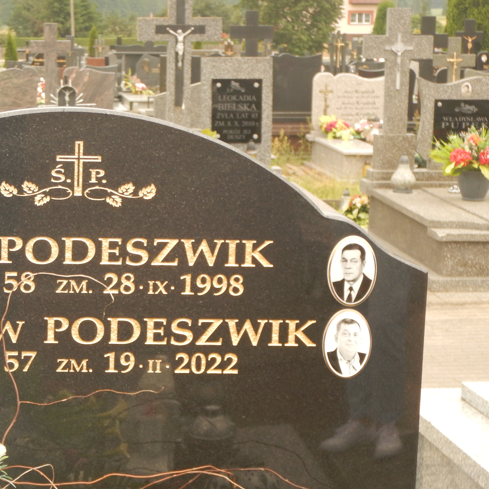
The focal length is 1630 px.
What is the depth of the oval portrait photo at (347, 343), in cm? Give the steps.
Edges: (347, 308), (347, 377)
True size ≈ 12.4 cm
Size in the image = 377 - 308 = 69 px
Depth = focal length × true size / size in the image = 1630 × 12.4 / 69 = 292.9 cm
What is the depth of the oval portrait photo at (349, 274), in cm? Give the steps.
Edges: (352, 235), (351, 305)
True size ≈ 12.7 cm
Size in the image = √((352 - 351)² + (305 - 235)²) = 70 px
Depth = focal length × true size / size in the image = 1630 × 12.7 / 70 = 295.7 cm
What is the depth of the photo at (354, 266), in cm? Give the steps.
Edges: (351, 235), (351, 305)
True size ≈ 12.6 cm
Size in the image = 305 - 235 = 70 px
Depth = focal length × true size / size in the image = 1630 × 12.6 / 70 = 293.4 cm
